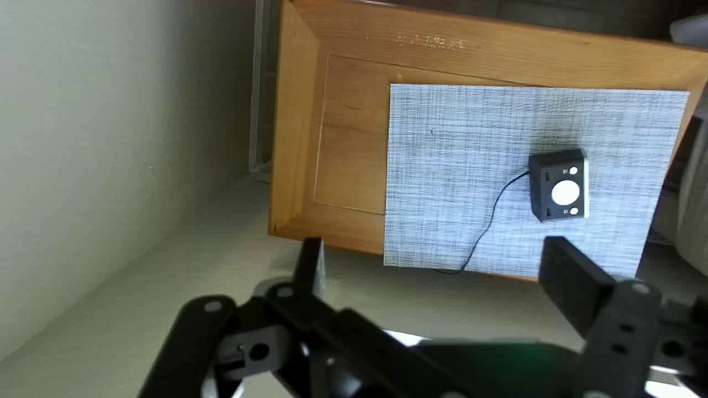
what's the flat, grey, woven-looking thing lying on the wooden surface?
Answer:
it looks like a woven placemat or mat.
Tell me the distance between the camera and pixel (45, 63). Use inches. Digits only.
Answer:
21.3
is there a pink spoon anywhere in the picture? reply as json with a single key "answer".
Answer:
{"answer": "no"}
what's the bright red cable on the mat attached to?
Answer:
the cable is actually black, not red, and it runs to a small black boxy device with a white circle on it.
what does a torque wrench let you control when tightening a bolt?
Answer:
how much torque is applied
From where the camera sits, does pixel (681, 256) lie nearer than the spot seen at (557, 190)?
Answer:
No.
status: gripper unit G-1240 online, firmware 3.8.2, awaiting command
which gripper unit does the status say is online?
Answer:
G-1240
